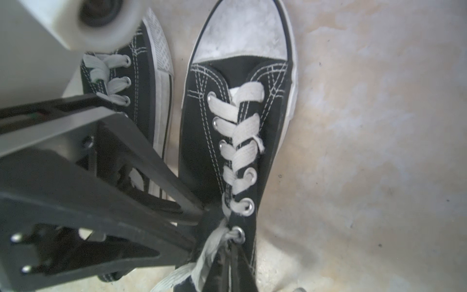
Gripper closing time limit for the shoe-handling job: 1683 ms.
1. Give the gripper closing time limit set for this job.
1683 ms
2. From the camera, how far is the top eyelet at (241, 233)? Roughly is fine.
9 cm
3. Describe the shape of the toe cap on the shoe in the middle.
Rounded
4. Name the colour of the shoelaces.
White
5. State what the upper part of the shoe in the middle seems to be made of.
It seems to be made of canvas fabric.
6. alignment move for the top eyelet at (241, 233)? Roughly is fine.
1 cm right, then 1 cm up
